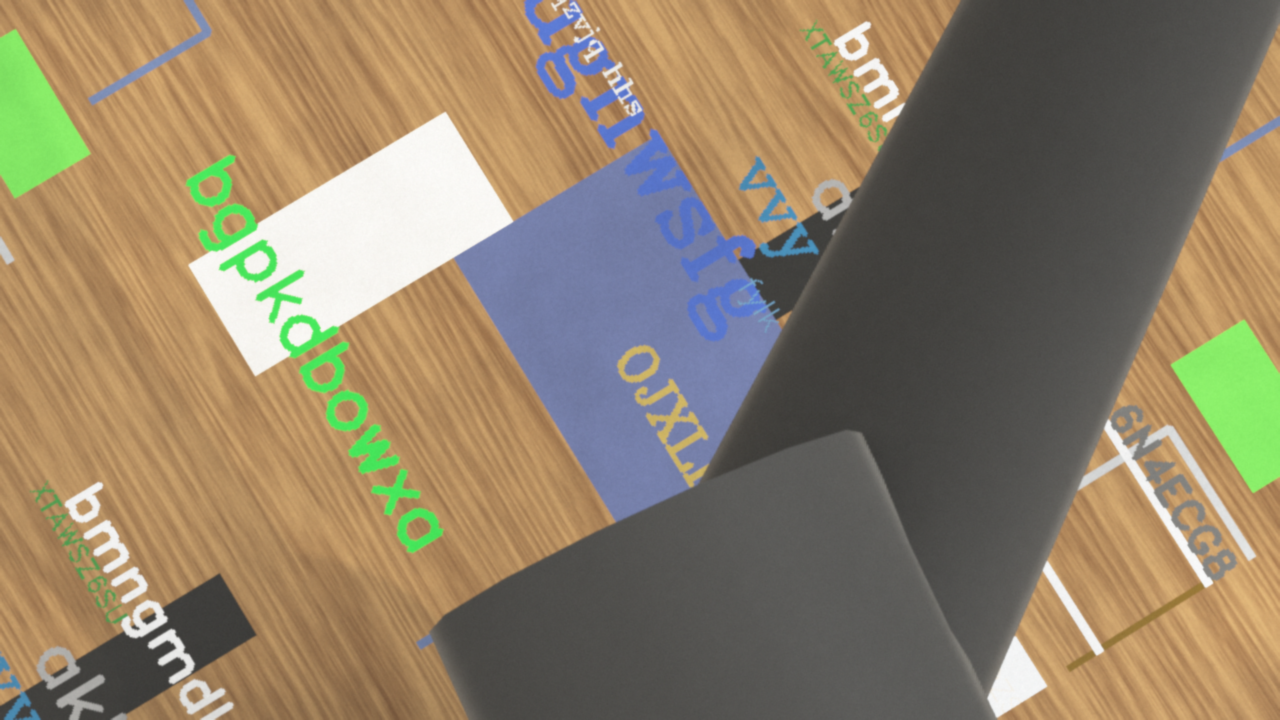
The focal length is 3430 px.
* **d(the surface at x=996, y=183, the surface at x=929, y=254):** 1.7 cm.
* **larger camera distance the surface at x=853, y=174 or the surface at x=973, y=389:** The surface at x=853, y=174.
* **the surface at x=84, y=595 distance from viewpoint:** 77.0 cm.
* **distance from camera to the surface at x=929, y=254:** 46.0 cm.
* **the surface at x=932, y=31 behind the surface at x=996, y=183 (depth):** 32.1 cm.
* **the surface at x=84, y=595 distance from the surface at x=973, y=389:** 37.0 cm.
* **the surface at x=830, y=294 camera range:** 46.2 cm.
